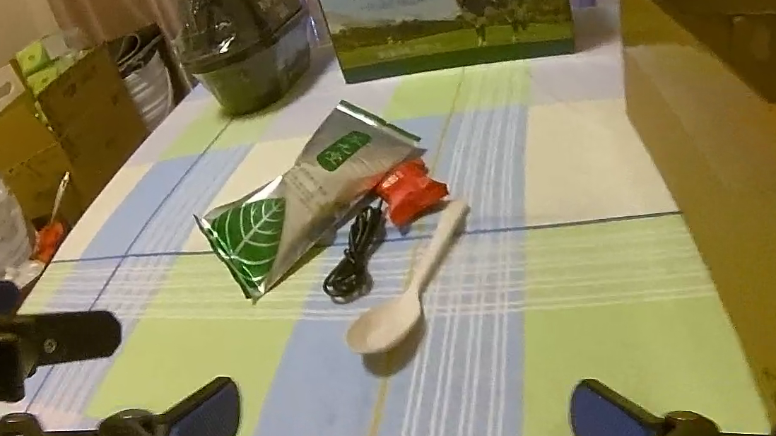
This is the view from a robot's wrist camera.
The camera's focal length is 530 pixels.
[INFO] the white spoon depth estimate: 31.1 cm
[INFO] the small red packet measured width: 3.9 cm
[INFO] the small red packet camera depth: 38.5 cm
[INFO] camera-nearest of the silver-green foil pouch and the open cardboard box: The open cardboard box
